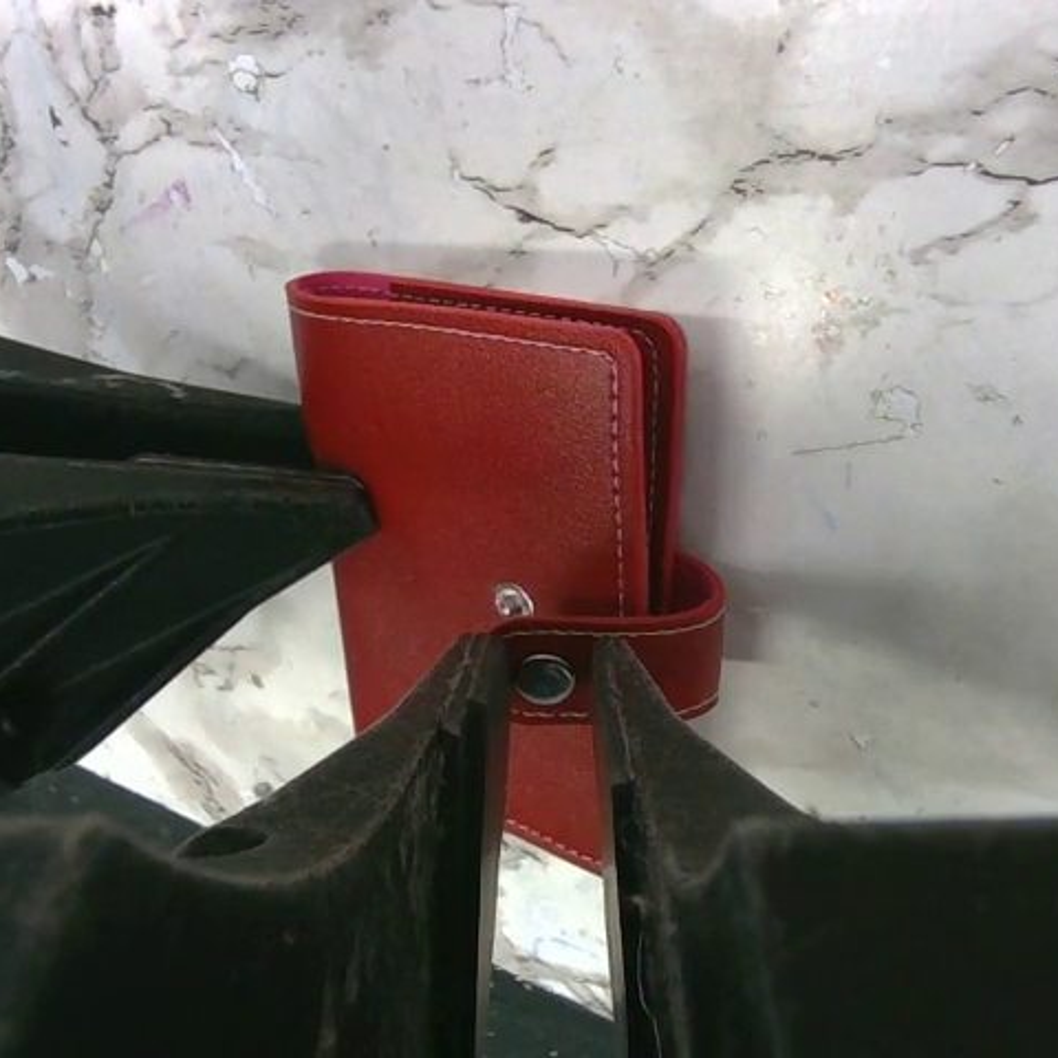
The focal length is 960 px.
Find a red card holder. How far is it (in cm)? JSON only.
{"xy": [494, 402], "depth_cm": 15.2}
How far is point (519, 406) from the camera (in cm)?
15.0
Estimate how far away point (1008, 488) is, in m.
0.13
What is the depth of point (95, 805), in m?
0.34
